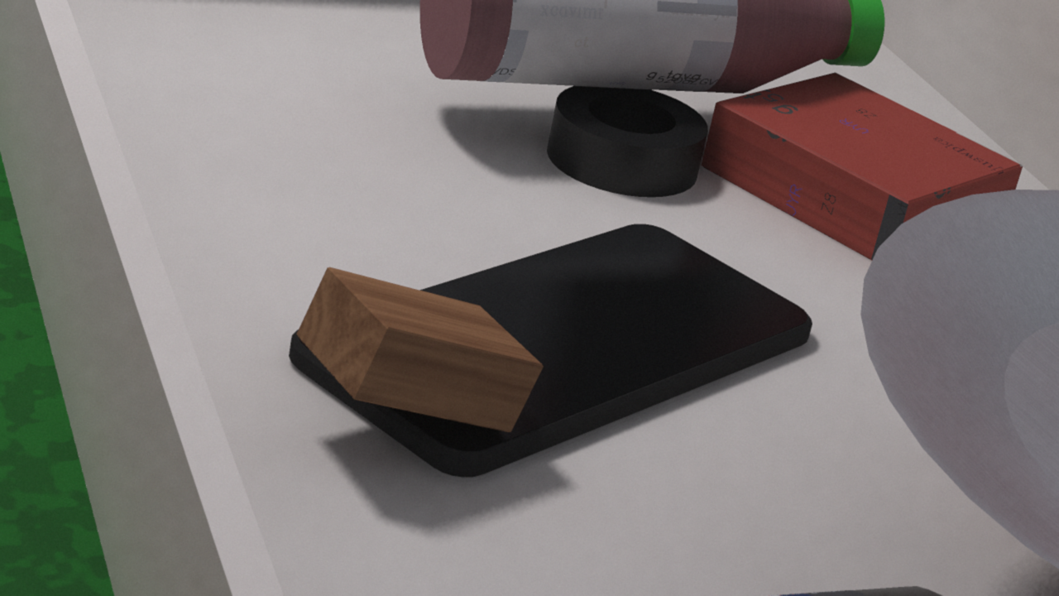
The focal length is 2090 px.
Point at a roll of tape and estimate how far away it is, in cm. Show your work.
Position in the image: (627, 141)
Edge pixels: (552, 125), (701, 154)
Size in pixels = √((701 − 552)² + (154 − 125)²) = 152 px
Actual size ≈ 5.4 cm
Depth = focal length × actual size ÷ size in pixels = 2090 × 5.4 ÷ 152 = 74.2 cm
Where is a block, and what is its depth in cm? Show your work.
Position in the image: (418, 351)
Edge pixels: (302, 322), (535, 383)
Size in pixels = √((535 − 302)² + (383 − 322)²) = 241 px
Actual size ≈ 6.4 cm
Depth = focal length × actual size ÷ size in pixels = 2090 × 6.4 ÷ 241 = 55.5 cm
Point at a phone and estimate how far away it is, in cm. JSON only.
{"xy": [595, 341], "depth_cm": 61.8}
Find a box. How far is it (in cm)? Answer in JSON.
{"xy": [847, 158], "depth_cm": 72.6}
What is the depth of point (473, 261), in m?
0.668
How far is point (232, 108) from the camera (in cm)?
73.9
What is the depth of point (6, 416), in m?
0.550
